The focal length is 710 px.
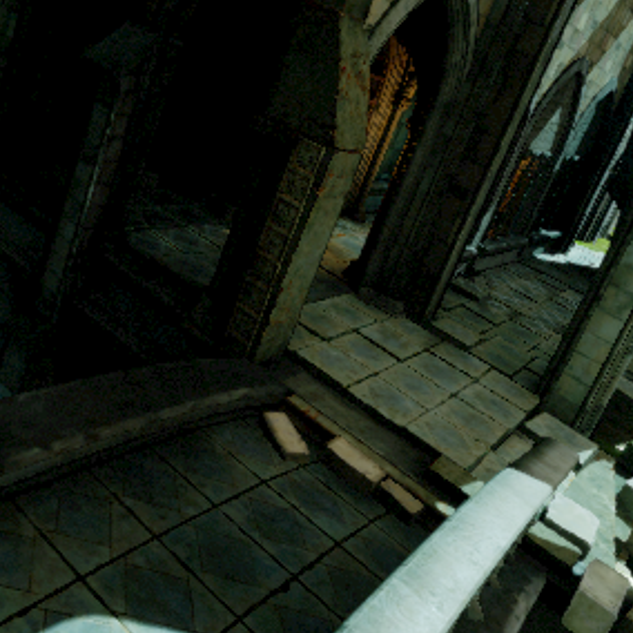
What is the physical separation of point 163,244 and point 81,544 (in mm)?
7013

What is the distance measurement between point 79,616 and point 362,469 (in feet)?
12.4

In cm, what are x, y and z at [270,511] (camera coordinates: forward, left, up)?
(699, 45, -175)

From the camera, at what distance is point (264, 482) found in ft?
24.2

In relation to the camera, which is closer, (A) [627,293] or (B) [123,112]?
(B) [123,112]

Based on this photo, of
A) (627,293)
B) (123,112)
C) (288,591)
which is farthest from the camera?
(627,293)

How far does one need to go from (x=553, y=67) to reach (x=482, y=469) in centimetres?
989

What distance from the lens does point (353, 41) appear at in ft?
27.2

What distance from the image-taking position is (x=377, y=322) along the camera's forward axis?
12118 millimetres

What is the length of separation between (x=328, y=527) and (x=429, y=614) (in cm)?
322

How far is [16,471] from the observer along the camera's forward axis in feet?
18.4

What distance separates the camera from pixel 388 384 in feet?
33.6

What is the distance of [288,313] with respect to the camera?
9521mm

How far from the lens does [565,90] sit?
16.9 m

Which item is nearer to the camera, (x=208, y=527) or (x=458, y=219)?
(x=208, y=527)

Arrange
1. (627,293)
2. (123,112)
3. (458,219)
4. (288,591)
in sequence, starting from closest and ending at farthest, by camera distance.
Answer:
(288,591)
(123,112)
(627,293)
(458,219)

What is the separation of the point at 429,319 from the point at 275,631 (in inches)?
320

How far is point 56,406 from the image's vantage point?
20.9 ft

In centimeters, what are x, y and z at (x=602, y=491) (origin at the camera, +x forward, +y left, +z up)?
(1059, -388, -228)

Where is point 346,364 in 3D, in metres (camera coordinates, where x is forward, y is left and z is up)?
(10.23, -0.39, -0.59)

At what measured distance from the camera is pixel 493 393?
1138cm

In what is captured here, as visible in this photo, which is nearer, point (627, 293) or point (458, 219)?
point (627, 293)

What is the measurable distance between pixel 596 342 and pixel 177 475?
703 centimetres
